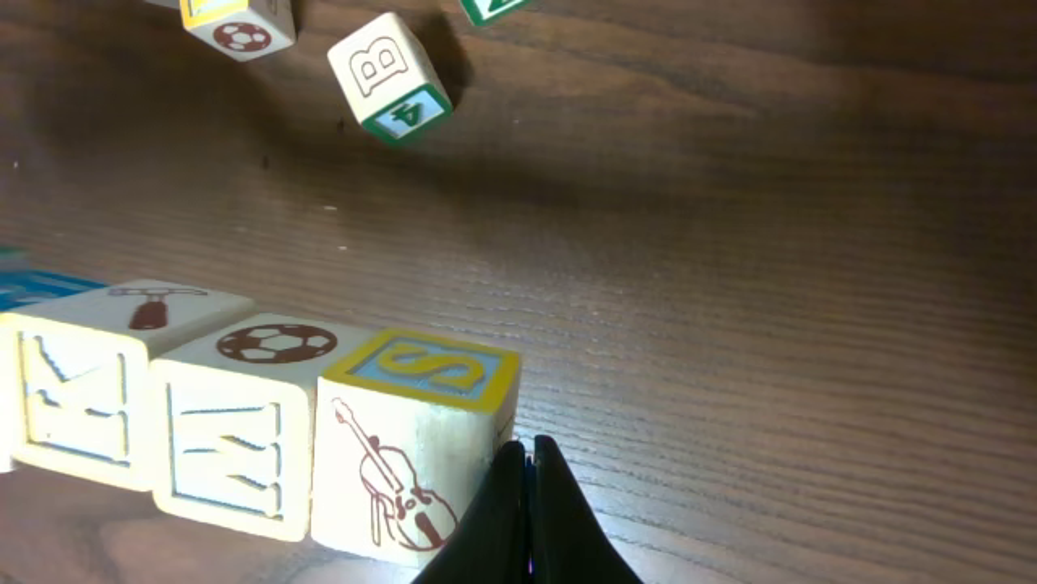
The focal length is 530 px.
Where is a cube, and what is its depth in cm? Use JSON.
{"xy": [391, 83], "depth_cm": 18.0}
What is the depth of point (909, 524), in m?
0.174
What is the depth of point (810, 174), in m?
0.181
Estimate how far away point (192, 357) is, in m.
0.092
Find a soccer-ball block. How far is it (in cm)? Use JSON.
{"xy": [235, 382], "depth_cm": 8.7}
